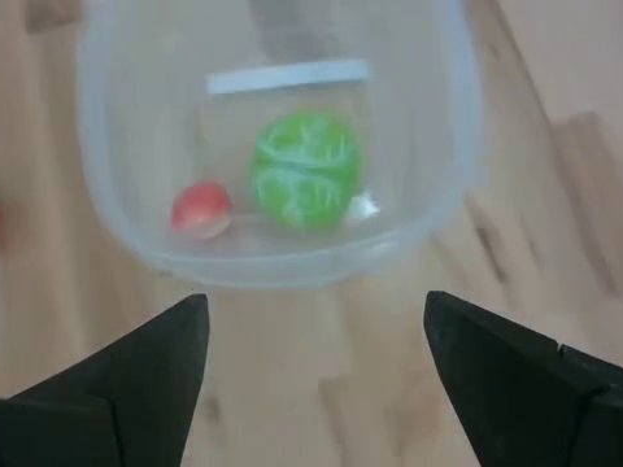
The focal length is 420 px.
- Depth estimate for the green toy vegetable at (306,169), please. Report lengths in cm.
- approx. 17.2 centimeters
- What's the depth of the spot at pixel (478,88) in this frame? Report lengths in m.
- approx. 0.184 meters
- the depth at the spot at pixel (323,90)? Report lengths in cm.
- approx. 22.6 centimeters
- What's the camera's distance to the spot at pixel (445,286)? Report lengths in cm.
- approx. 21.3 centimeters
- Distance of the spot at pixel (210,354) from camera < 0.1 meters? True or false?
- false
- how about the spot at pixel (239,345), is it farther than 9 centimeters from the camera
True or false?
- true
